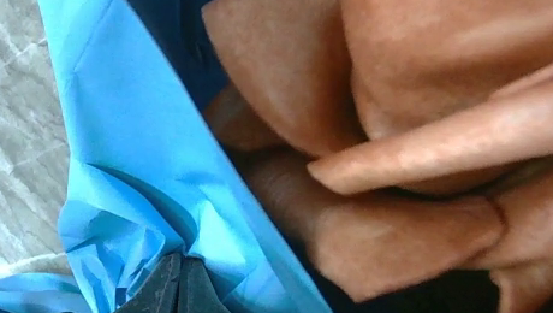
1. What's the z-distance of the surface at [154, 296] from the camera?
Roughly 105 mm.
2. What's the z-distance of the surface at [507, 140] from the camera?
Roughly 73 mm.
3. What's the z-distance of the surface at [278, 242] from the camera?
Roughly 94 mm.
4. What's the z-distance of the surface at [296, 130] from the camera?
Roughly 90 mm.
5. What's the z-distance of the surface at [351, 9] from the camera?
Roughly 80 mm.
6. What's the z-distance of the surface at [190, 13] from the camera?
Roughly 118 mm.
